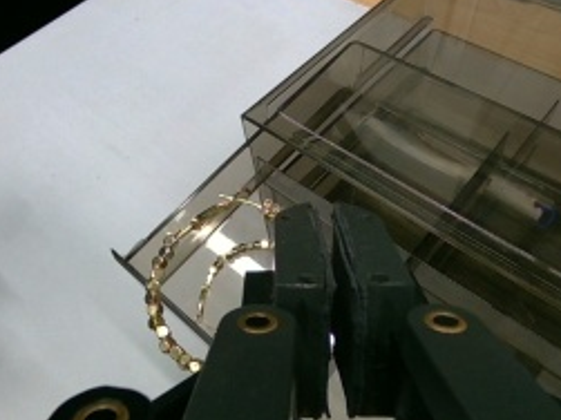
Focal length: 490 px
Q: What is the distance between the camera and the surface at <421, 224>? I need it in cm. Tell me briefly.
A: Estimated at 15.5 cm.
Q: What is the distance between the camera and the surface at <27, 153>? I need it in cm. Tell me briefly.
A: Estimated at 33.3 cm.
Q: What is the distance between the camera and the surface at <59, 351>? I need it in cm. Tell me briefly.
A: Estimated at 25.0 cm.
